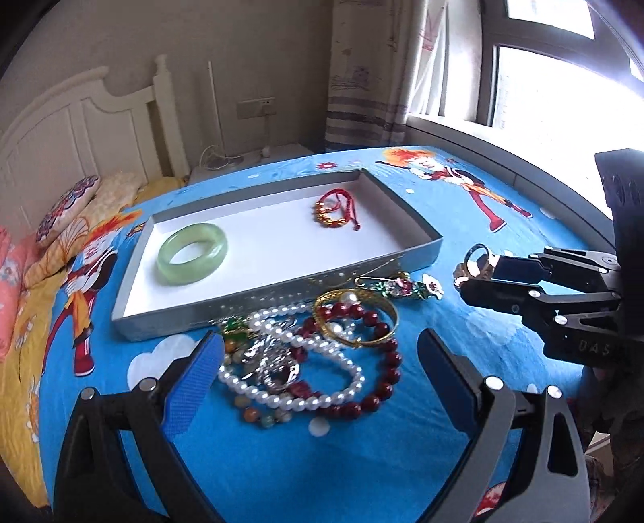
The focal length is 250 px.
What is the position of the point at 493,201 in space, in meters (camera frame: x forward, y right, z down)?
(0.327, 0.284, -0.103)

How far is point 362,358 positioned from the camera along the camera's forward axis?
0.16 meters

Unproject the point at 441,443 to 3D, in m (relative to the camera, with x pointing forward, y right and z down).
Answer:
(0.109, 0.073, 0.109)

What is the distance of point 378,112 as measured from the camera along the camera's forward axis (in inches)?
29.45

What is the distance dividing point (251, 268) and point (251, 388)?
120 mm

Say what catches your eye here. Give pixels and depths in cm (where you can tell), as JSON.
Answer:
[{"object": "pearl strand", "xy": [290, 398]}, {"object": "shallow grey tray", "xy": [258, 310], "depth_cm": 18.0}, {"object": "green jade bangle", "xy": [192, 254]}, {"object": "floral brooch", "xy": [407, 287], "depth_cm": 18.9}, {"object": "gold bangle", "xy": [358, 318]}, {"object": "dark red bead bracelet", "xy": [382, 384]}]

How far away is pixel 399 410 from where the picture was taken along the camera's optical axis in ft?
0.42

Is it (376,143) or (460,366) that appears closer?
(460,366)

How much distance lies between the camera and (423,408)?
0.13 meters

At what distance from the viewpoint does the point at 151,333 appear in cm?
16.0

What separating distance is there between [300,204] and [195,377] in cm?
25.7

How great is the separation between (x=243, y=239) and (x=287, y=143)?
0.98 meters

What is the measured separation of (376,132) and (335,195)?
0.63m

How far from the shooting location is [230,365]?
0.15 metres

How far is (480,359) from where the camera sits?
5.79 inches

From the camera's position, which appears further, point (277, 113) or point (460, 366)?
point (277, 113)

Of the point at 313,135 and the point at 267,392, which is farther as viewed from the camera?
the point at 313,135

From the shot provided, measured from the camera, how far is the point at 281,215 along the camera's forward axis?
288mm
